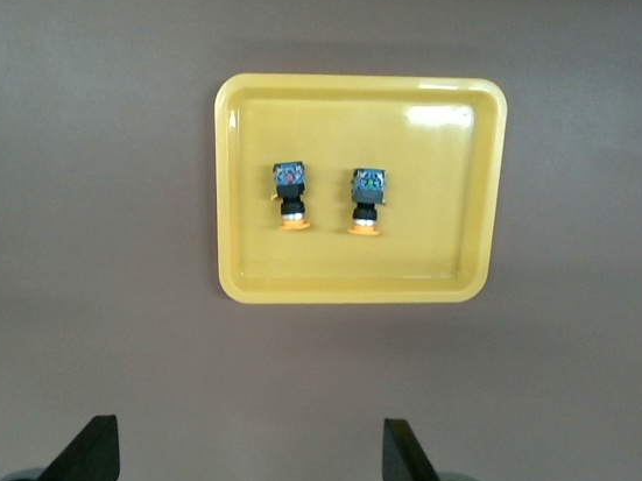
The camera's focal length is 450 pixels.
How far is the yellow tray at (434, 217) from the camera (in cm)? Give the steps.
Real span ≈ 33.4 cm
Opposite edges: (217, 188), (498, 188)
Span in the image = 498 - 217 = 281 px
Depth = focal length × real span / span in the image = 450 × 33.4 / 281 = 53.5 cm
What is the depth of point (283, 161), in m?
0.54
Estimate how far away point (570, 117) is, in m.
0.54
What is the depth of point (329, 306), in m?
0.59
